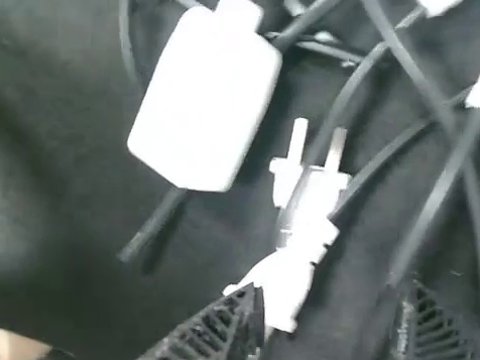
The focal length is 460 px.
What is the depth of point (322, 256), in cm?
16.3
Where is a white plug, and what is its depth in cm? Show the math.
Location: (205, 103)
Opposite edges: (155, 68), (262, 114)
Size in the image = sqrt((262 - 155)**2 + (114 - 68)**2) = 116 px
Physical size ~ 3.6 cm
Depth = focal length * physical size / size in the image = 460 * 3.6 / 116 = 14.3 cm
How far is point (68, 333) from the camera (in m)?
0.187
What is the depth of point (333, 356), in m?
0.171
